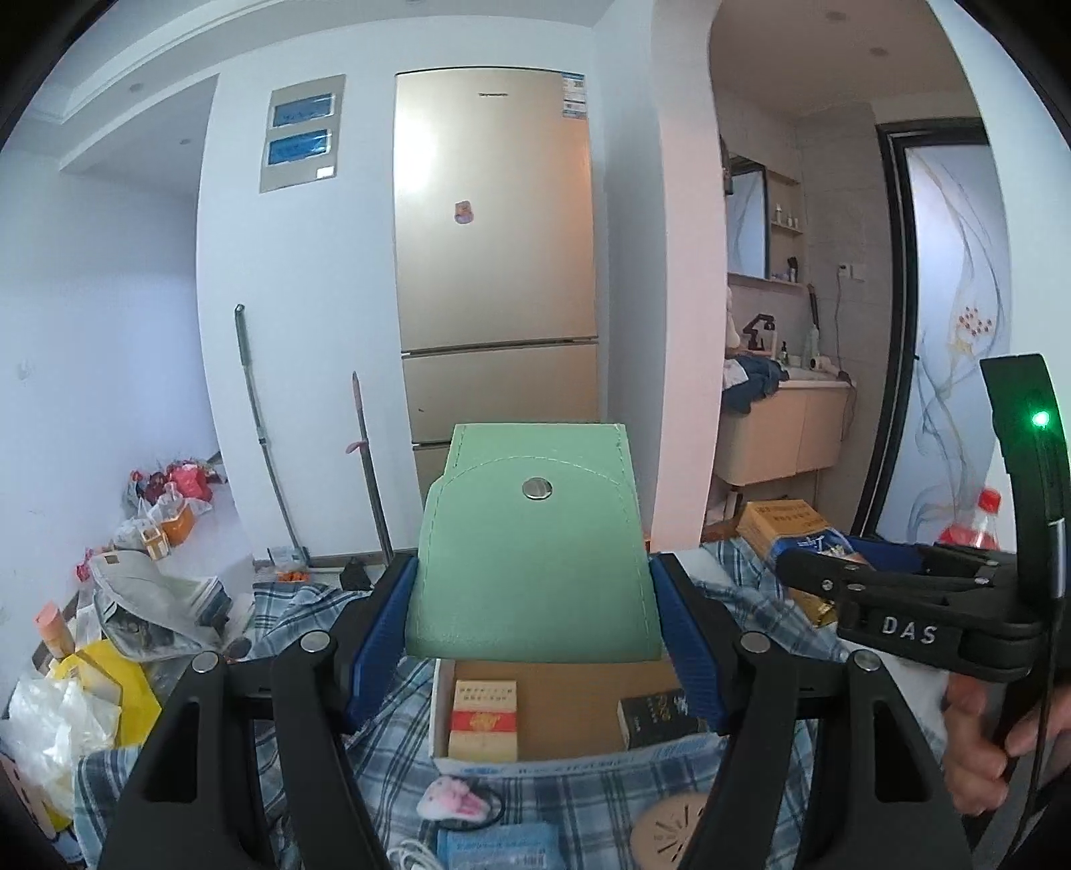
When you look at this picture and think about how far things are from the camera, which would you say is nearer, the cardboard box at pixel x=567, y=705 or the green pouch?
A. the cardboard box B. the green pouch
B. the green pouch

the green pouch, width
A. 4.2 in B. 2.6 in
B. 2.6 in

